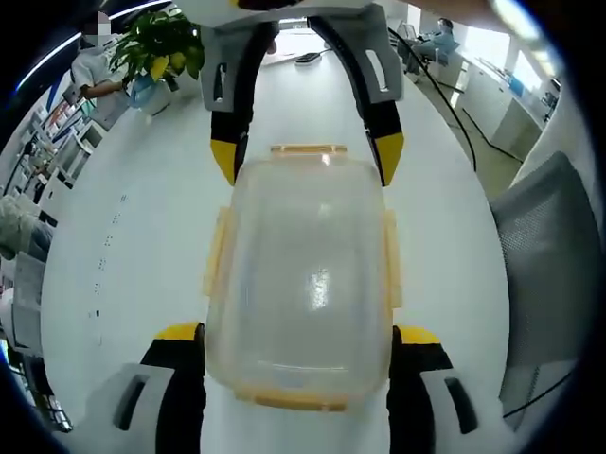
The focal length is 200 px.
Give me the depth of the surface at (346, 95). Round it.
31 centimetres
Please determine how far apart the surface at (460, 139) and the surface at (454, 120) are. Round it.
34 centimetres
Give me the depth of the surface at (389, 132). Round it.
10 centimetres
Distance from the surface at (346, 95) to the surface at (452, 220)? Round it.
29 centimetres
dist the surface at (421, 298) to the surface at (413, 165)? Round it.
17 centimetres
